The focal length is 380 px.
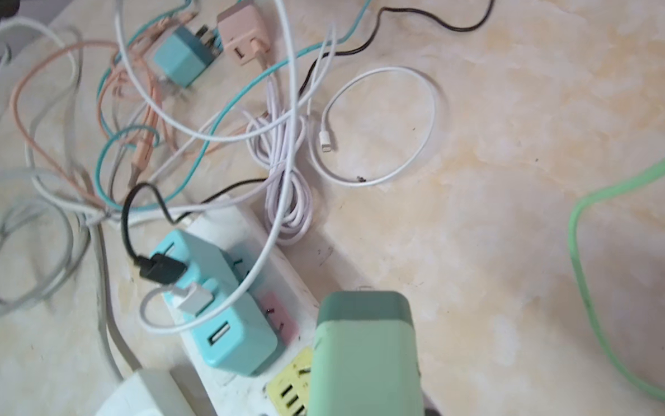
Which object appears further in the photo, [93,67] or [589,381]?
[93,67]

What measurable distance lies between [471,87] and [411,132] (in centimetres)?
5.6

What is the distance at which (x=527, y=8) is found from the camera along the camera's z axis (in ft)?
0.94

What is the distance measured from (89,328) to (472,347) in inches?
11.84

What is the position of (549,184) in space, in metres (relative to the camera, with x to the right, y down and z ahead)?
(0.140, -0.014, 0.230)

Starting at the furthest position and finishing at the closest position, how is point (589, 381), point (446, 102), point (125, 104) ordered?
1. point (125, 104)
2. point (446, 102)
3. point (589, 381)

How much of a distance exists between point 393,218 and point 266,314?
10.3 cm

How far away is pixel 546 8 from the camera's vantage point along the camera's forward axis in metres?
0.28

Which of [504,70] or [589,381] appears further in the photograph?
[504,70]

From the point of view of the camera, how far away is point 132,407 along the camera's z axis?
0.24 metres

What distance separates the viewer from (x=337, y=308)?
0.330 ft

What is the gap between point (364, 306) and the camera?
101 mm

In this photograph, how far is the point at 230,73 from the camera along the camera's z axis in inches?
15.18

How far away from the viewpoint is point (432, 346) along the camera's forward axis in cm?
22.0

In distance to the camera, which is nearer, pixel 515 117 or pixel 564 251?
pixel 564 251

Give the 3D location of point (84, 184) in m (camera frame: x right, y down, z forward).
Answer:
(-0.244, -0.021, 0.399)

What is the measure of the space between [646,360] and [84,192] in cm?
45.9

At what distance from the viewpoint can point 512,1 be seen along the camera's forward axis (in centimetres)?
29.5

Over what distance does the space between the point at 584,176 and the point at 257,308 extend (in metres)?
0.21

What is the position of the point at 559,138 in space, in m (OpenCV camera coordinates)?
(0.152, -0.044, 0.239)

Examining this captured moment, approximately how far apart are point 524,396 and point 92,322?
327 millimetres

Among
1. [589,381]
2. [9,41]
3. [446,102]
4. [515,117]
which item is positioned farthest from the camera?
[9,41]

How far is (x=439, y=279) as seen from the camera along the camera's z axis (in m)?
0.23
